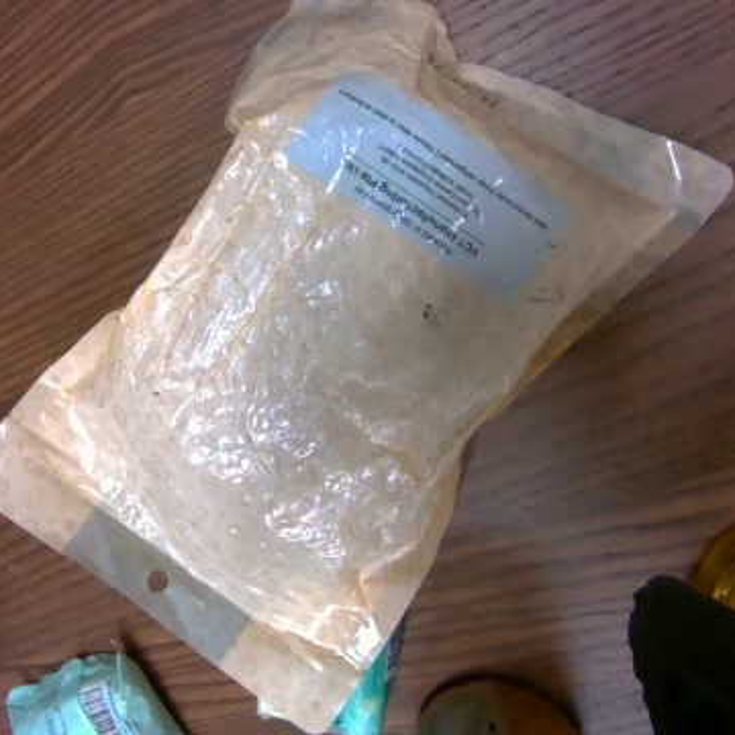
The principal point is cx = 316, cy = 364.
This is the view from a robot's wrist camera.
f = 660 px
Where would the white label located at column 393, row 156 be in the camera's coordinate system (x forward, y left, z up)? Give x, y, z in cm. [18.3, -2.1, 5.8]
